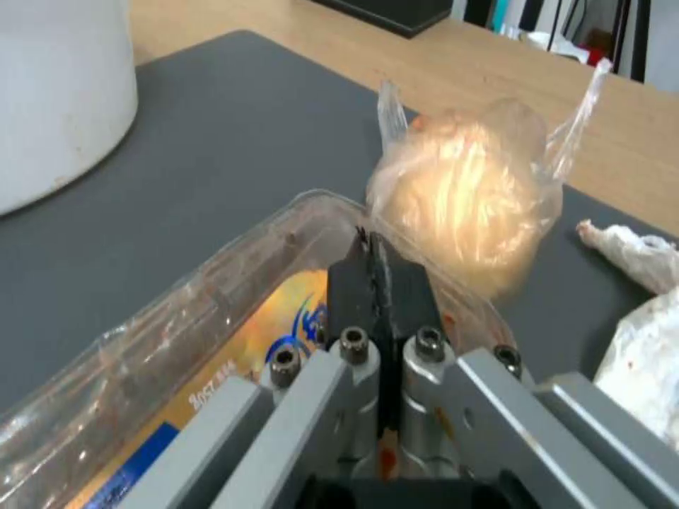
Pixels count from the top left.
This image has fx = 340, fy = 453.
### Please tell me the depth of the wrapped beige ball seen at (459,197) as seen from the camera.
0.157 m

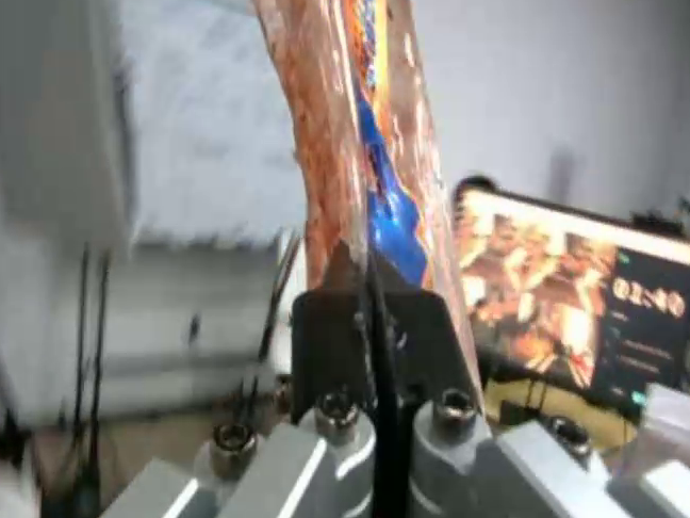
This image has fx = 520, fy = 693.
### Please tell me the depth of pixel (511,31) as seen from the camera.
4.138 m

